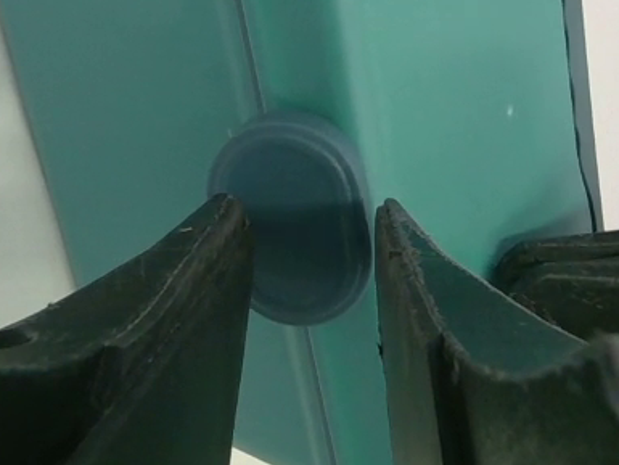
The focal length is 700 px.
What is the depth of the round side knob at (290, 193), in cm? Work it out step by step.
Real size ≈ 4.7 cm
Edge pixels: (260, 116), (338, 316)
Size in the image = √((338 − 260)² + (316 − 116)²) = 215 px
Depth = focal length × real size ÷ size in the image = 700 × 4.7 ÷ 215 = 15.3 cm
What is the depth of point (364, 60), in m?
0.157
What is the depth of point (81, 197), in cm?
23.9
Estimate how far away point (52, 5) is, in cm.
21.3
